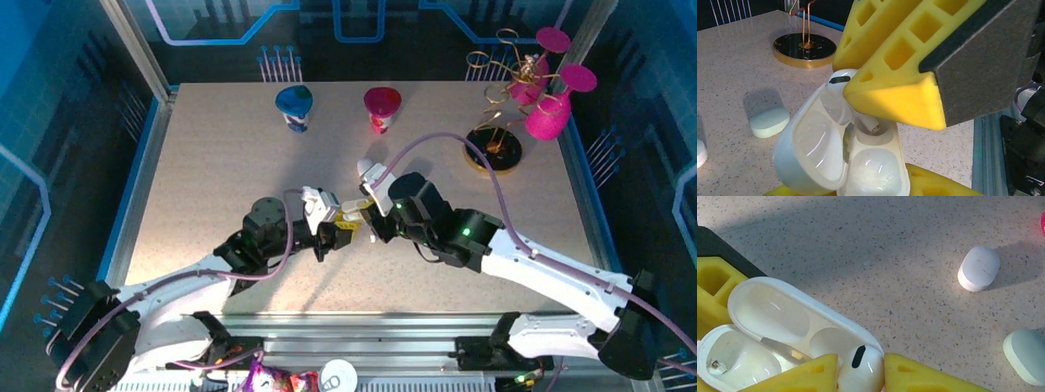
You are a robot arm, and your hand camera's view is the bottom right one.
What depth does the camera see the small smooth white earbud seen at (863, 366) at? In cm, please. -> Close to 8.6 centimeters.
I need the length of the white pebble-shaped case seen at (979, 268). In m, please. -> About 0.059 meters, I think.
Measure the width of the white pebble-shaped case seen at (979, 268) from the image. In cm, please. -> Around 4.1 centimeters across.
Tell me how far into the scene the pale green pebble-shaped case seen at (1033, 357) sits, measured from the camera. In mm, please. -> It's 286 millimeters away.
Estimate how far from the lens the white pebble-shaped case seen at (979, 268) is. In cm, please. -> Depth: 33.5 centimeters.
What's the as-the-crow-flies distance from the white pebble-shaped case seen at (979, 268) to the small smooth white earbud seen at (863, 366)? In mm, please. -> Around 290 millimeters, point to point.
